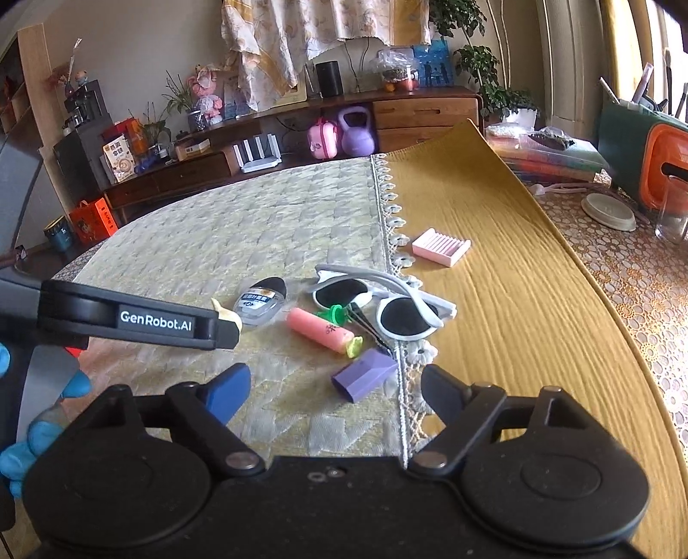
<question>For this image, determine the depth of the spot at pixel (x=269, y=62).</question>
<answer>55.0 inches</answer>
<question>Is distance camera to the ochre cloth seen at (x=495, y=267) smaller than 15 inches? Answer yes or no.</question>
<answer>yes</answer>
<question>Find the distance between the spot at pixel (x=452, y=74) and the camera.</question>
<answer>53.4 inches</answer>
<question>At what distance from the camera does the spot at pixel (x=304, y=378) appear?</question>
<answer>8.1 inches</answer>
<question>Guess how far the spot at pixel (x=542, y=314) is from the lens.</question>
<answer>8.1 inches</answer>
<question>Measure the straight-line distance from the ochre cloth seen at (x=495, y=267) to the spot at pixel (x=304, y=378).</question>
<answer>7.3 inches</answer>
